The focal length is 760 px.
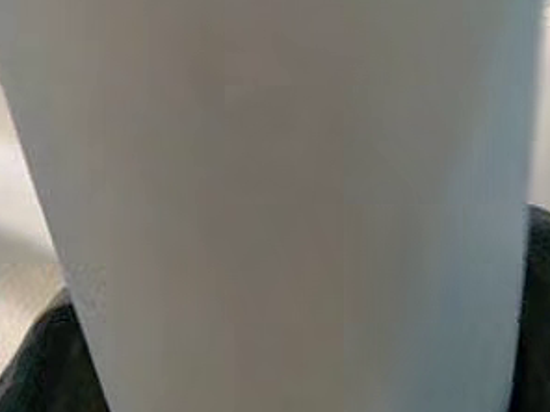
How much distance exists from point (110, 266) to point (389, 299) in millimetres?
20

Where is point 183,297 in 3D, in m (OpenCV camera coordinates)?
(-0.007, 0.007, 0.054)

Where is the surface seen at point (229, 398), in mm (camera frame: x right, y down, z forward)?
(-3, 14, 56)

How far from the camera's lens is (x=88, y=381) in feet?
0.20

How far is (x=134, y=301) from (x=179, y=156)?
0.038 ft

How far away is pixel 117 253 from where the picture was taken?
0.05 metres

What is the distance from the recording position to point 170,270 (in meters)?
0.05

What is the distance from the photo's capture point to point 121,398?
6.1cm

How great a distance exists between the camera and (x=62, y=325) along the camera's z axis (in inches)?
2.62

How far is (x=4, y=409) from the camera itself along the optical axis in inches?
2.40

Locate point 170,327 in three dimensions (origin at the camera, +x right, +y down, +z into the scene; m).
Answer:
(-0.008, 0.009, 0.055)

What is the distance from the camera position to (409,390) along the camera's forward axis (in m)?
0.06

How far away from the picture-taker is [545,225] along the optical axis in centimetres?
7.4

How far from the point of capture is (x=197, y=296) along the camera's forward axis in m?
0.05
